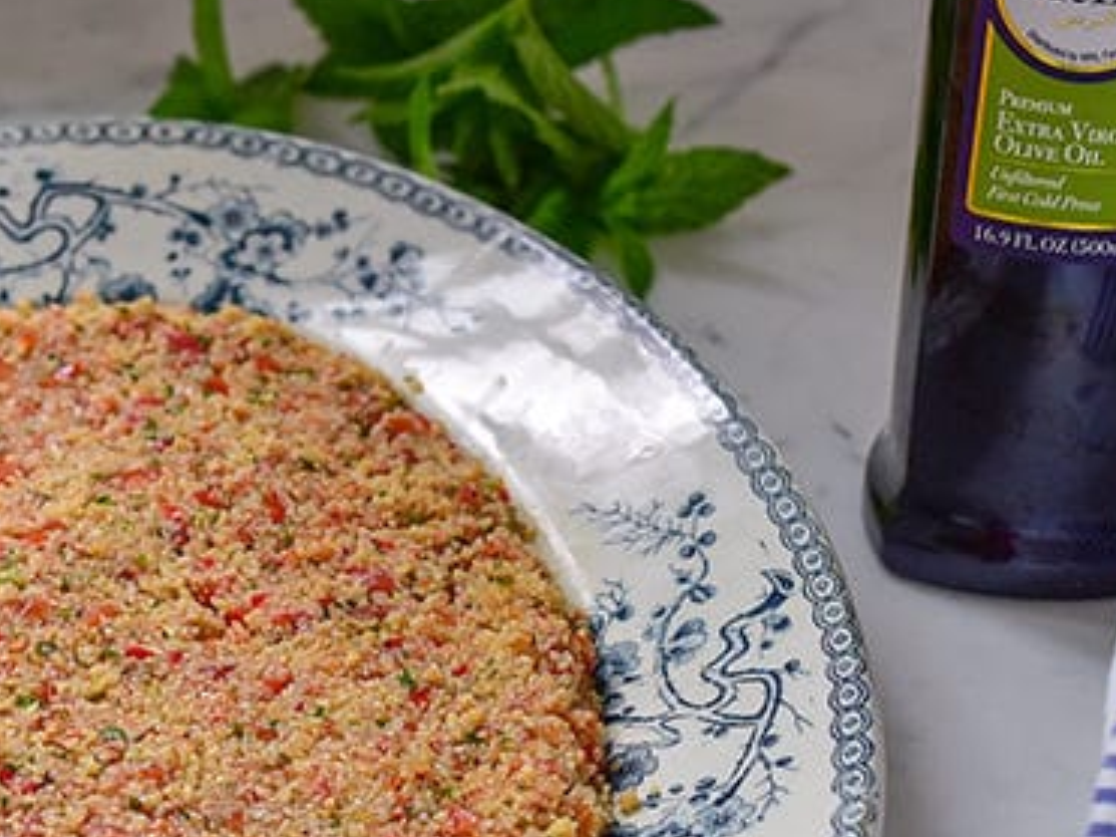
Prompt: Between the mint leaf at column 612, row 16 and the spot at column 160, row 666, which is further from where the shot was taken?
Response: The mint leaf at column 612, row 16

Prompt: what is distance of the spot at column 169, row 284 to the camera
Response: About 39.4 in

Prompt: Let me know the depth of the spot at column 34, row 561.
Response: About 36.1 in

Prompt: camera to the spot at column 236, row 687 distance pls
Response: About 34.9 in

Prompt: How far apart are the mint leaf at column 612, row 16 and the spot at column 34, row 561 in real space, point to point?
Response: About 9.3 in

